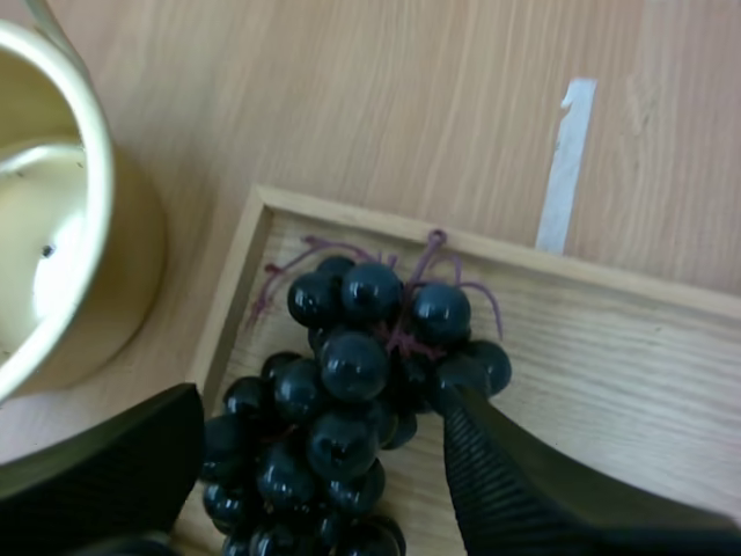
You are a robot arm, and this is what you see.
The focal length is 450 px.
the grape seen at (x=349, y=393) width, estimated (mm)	21
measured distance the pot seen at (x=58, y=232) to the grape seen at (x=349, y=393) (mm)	189
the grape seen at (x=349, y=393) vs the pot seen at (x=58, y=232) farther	pot
